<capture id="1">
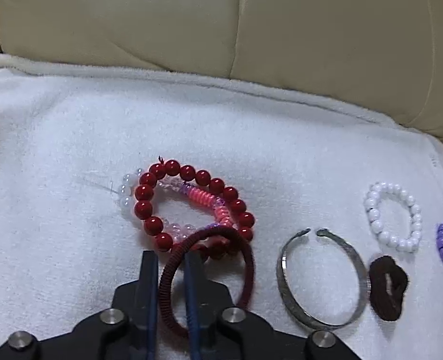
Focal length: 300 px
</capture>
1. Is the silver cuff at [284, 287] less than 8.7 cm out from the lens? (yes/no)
no
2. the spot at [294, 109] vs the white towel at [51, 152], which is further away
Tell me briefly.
The spot at [294, 109] is further.
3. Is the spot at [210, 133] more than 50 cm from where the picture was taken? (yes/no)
no
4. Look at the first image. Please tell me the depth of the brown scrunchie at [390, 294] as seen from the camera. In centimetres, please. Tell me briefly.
Looks like 16.2 cm.
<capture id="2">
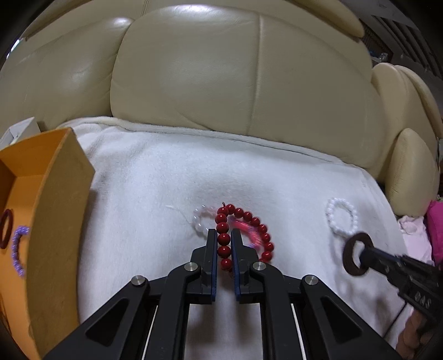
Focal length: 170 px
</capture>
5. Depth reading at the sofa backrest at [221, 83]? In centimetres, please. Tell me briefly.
Depth: 20.2 cm.
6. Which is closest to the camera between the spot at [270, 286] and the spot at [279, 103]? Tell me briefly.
The spot at [270, 286] is closest.
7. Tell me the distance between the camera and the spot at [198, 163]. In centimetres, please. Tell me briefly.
About 19.4 cm from the camera.
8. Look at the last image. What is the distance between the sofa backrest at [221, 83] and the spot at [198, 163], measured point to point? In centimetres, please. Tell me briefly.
It's about 11.9 cm.
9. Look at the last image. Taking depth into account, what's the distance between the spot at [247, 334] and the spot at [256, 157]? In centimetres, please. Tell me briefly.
Roughly 20.1 cm in a straight line.
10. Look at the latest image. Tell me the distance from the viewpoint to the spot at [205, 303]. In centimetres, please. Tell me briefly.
It's roughly 6.6 cm from the lens.
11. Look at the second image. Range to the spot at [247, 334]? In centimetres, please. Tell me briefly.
Estimated at 9.3 cm.
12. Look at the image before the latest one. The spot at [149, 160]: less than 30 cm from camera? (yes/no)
yes
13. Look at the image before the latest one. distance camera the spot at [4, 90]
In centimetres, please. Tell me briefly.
It's roughly 18.4 cm from the lens.
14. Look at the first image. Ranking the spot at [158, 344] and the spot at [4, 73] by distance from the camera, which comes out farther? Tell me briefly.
Farther: the spot at [4, 73]
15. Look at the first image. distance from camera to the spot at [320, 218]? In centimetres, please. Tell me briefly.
I'd say 18.3 cm.
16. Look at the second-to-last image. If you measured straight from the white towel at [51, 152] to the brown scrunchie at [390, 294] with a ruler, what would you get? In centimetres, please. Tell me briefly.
Around 23.7 cm, point to point.
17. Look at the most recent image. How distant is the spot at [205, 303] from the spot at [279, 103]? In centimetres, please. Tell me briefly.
I'd say 25.3 cm.
